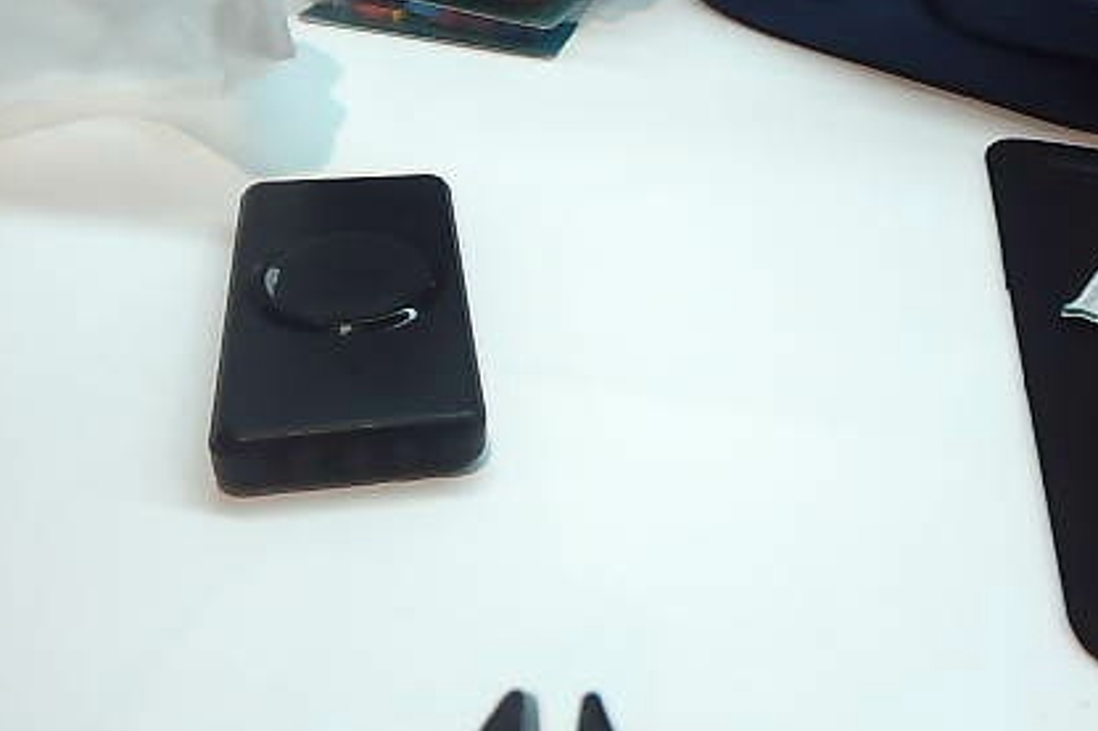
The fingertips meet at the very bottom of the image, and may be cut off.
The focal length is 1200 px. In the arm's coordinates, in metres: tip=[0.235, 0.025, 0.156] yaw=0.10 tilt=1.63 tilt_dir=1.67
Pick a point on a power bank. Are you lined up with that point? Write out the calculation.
Power bank: at (349, 331)
Spot straight below the gripper: below the image
Offset right in the image: about -0.076 m
Offset up in the image: about 0.221 m
Image right, in the arm's axes = (cos(yaw), sin(yaw)) = (cos(0.10), sin(0.10)) = (0.995, 0.100)
Image up, in the arm's axes = (-sin(yaw), cos(yaw)) = (-0.100, 0.995)
Move = offset right * image right + offset up * image up = -0.076 * (0.995, 0.100) + 0.221 * (-0.100, 0.995) = (-0.098, 0.212) m
Goal = tip + move = (0.235, 0.025) + (-0.098, 0.212) = (0.137, 0.237) m
Distance to move = sqrt((-0.098)^2 + 0.212^2) = 0.234 m
Lined up (within 0.02 m)? 0.234 >= 0.02, so no
